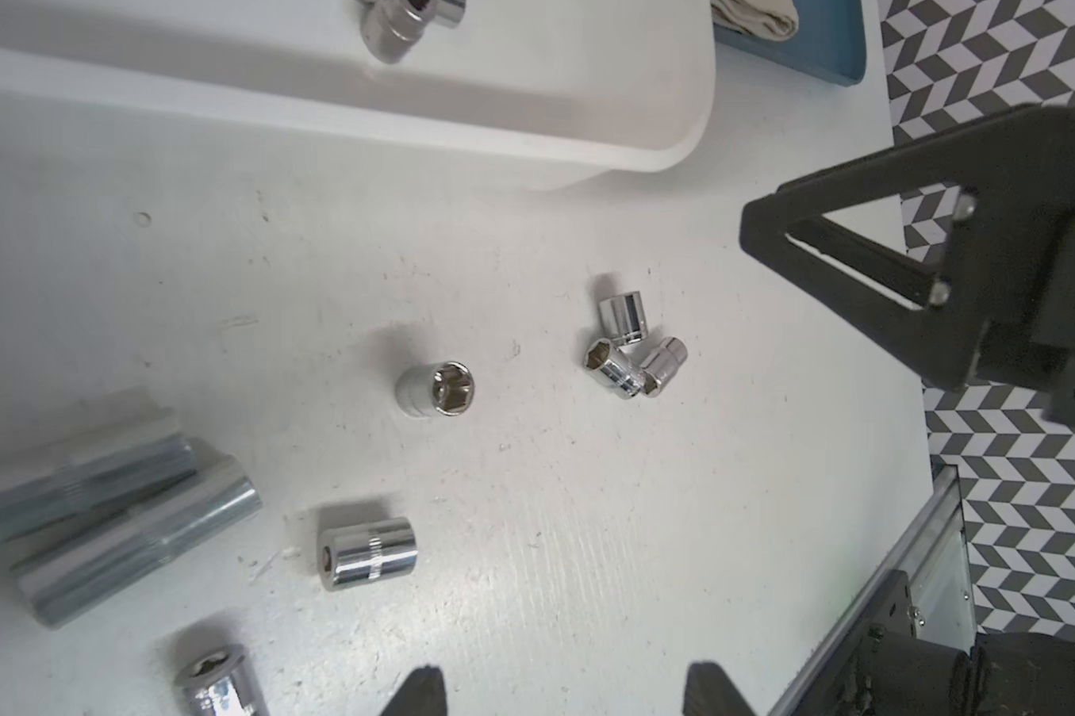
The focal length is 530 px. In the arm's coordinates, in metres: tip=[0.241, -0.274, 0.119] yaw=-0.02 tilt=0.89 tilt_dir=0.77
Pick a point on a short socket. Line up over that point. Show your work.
Short socket: pixel (367, 554)
Where the gripper would land: (344, 573)
Error right in the image ≈ 0.007 m
Error up in the image ≈ 0.004 m
Image right, in the arm's axes = (cos(yaw), sin(yaw)) = (cos(-0.02), sin(-0.02)) = (1.000, -0.020)
Image up, in the arm's axes = (-sin(yaw), cos(yaw)) = (0.020, 1.000)
Move = error right × image right + error up × image up = 0.007 × (1.000, -0.020) + 0.004 × (0.020, 1.000) = (0.007, 0.004) m
New position = tip + move = (0.241, -0.274) + (0.007, 0.004) = (0.248, -0.270) m
Distance to move = √(0.007² + 0.004²) = 0.008 m
Already lined up (within 0.02 m)? 0.008 < 0.02, so yes
